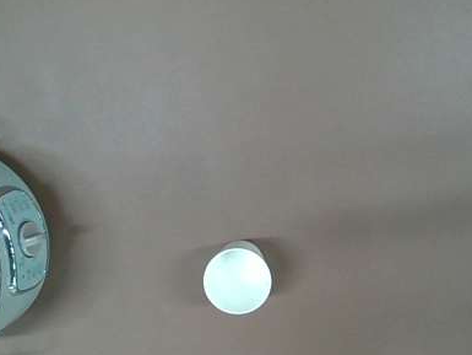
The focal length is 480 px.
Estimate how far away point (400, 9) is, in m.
0.554
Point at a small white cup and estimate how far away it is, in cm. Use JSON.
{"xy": [238, 280], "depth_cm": 51.6}
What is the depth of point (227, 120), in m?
0.586
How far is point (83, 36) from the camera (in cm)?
57.4
